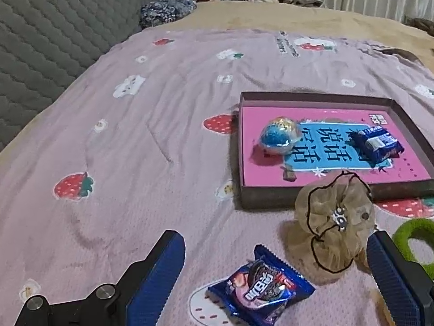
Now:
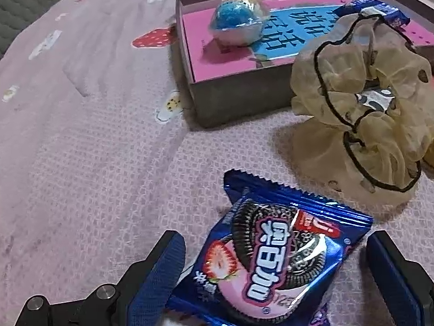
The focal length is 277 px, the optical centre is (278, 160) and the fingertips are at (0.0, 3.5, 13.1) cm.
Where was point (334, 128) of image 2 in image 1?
[308, 234]
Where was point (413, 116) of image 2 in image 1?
[353, 236]
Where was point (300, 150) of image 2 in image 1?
[291, 238]
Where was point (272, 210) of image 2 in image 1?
[269, 268]
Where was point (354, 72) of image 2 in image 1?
[329, 205]
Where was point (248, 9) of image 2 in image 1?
[287, 134]
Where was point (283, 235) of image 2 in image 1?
[269, 280]
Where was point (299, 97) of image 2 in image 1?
[296, 212]
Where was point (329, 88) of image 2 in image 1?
[312, 211]
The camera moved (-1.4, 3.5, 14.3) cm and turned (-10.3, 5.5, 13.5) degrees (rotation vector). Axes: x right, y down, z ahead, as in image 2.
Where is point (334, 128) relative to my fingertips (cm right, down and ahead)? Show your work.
Same point in image 1: (308, 234)
Lens distortion: too large to triangulate
Depth by eye ≈ 14.1 cm
Right of the camera = (x − centre x) × depth / focal length = (334 − 278) × 14.1 / 277 = 2.9 cm
Down from the camera = (y − centre y) × depth / focal length = (128 − 160) × 14.1 / 277 = -1.6 cm
From the fingertips = (right, down, depth) − fingertips = (2.9, -1.6, 14.1) − (0.0, 3.5, 13.1) = (2.9, -5.1, 1.0) cm
Would closing now pinch that exact spot? no
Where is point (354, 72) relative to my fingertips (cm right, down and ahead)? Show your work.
Same point in image 1: (329, 205)
Lens distortion: too large to triangulate
Depth by eye ≈ 15.0 cm
Right of the camera ≈ 4.4 cm
Down from the camera ≈ -5.0 cm
From the fingertips = (right, down, depth) − fingertips = (4.4, -5.0, 15.0) − (0.0, 3.5, 13.1) = (4.4, -8.5, 1.9) cm
Would closing now pinch that exact spot? no
